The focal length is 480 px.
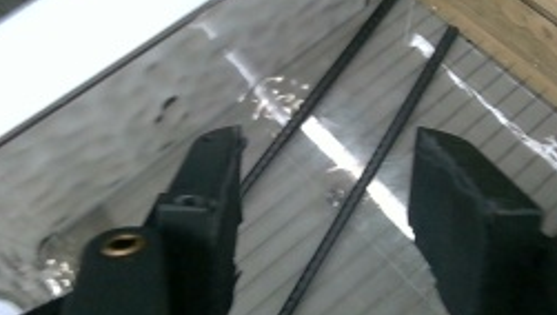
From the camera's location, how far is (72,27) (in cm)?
29.2

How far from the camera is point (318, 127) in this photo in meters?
0.245

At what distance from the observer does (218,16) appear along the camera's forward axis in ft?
0.651

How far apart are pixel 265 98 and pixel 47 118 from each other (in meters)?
0.110

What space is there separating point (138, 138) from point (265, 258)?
81 mm

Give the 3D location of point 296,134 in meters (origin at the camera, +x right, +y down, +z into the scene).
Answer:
(0.009, -0.012, 0.245)

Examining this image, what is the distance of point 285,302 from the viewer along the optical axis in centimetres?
21.5

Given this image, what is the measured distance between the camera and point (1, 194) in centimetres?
19.5

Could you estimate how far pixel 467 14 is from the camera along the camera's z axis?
257mm

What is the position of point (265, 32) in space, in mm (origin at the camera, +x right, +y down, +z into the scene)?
(-6, -60, 229)

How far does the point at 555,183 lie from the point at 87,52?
0.260 metres

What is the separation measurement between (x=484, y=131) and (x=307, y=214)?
0.095 metres

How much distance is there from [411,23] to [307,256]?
13.9cm

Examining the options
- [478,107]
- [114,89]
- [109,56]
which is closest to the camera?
[114,89]

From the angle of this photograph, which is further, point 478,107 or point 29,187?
point 478,107

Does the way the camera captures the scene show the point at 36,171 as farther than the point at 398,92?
No

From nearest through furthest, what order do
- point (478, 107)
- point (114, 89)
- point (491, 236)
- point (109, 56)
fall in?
point (491, 236), point (114, 89), point (478, 107), point (109, 56)

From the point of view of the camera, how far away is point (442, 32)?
0.844 ft

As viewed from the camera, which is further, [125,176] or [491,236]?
[125,176]

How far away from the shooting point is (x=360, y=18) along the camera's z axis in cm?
26.6

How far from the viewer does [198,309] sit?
7.6 centimetres

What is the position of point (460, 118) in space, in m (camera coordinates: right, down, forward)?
(0.090, -0.019, 0.238)

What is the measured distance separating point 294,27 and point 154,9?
100mm
